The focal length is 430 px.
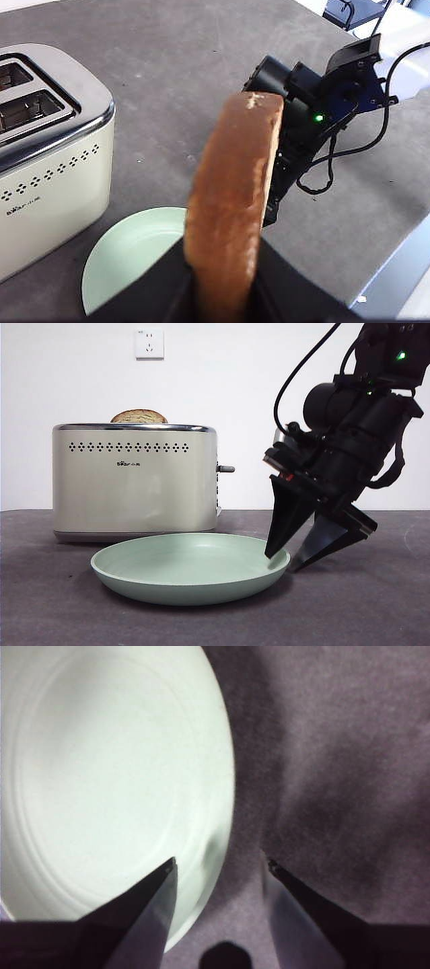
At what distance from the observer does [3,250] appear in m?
0.430

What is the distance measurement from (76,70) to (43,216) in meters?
0.154

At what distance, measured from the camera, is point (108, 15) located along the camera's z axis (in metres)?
0.890

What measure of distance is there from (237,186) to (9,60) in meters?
0.429

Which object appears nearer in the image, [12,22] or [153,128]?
[153,128]

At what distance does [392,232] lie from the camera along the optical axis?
64.0 centimetres

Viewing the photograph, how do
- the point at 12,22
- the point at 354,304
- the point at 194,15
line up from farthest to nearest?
the point at 194,15, the point at 12,22, the point at 354,304

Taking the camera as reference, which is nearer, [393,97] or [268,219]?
[393,97]

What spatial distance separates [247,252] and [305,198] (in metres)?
0.573

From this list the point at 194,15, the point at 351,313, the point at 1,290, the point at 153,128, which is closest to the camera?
the point at 351,313

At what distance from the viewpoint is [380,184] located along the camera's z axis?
0.705 m

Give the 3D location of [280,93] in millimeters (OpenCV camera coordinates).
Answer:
(73, -75, 478)

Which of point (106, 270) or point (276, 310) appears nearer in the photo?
point (276, 310)

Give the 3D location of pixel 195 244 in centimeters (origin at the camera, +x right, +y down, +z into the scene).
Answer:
(-0.4, 1.8, 9.5)

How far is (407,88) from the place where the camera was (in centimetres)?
43.5

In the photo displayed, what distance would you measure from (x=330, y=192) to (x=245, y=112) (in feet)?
1.906

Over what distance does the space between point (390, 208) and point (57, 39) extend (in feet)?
2.121

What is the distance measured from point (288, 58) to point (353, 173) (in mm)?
322

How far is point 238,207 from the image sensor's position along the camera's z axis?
91 millimetres

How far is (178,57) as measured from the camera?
83.8 centimetres

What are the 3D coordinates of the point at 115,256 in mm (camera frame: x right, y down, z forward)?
(-117, 112, 519)

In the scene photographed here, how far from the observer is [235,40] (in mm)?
923

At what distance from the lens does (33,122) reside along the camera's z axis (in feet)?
1.290
